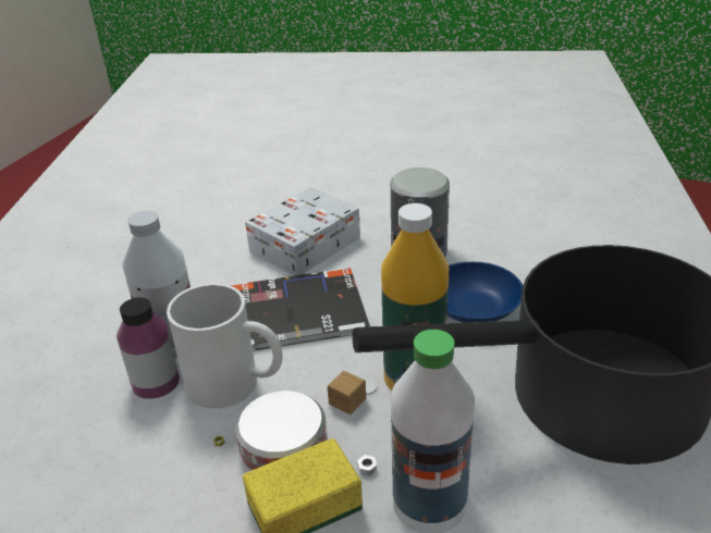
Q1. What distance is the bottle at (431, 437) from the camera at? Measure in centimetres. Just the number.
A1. 55.5

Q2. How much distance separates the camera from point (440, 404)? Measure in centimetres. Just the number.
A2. 54.7

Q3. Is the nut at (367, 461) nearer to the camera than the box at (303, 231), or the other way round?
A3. nut

